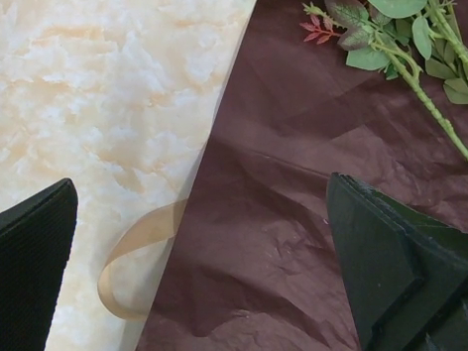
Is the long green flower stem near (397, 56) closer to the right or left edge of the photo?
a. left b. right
b
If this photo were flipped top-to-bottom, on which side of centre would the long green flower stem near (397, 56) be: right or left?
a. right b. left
a
